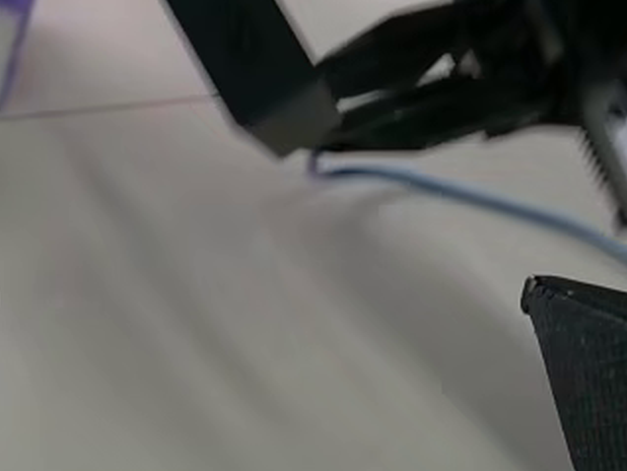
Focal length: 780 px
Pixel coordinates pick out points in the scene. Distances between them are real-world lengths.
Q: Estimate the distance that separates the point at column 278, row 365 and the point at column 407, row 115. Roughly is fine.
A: Approx. 9 cm
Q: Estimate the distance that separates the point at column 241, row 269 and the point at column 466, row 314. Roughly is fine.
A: Approx. 10 cm
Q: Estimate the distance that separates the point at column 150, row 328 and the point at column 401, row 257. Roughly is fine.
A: Approx. 14 cm
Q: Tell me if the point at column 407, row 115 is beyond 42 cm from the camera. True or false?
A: False
